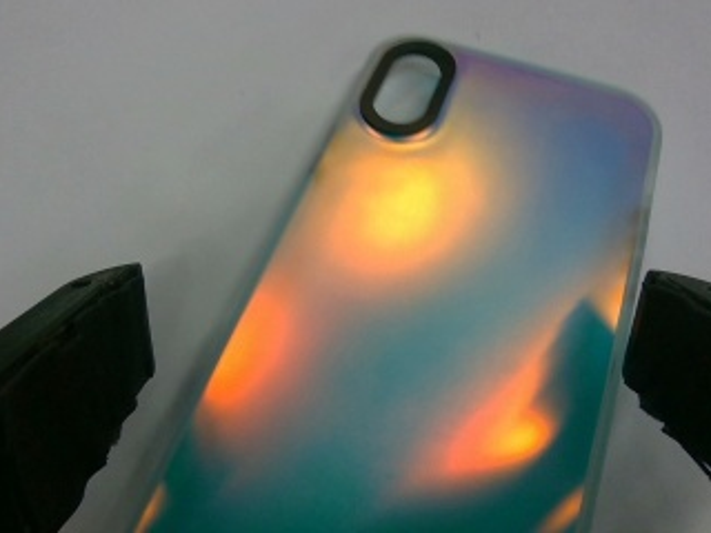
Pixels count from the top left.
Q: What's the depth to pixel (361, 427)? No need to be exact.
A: ~8 centimeters
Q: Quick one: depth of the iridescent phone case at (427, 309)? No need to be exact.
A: ~10 centimeters
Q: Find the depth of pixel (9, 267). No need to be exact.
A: ~11 centimeters
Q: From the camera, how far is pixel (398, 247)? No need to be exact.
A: ~11 centimeters
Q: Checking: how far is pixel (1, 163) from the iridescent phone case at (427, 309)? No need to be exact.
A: ~11 centimeters
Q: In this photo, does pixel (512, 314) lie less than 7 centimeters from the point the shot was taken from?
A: no
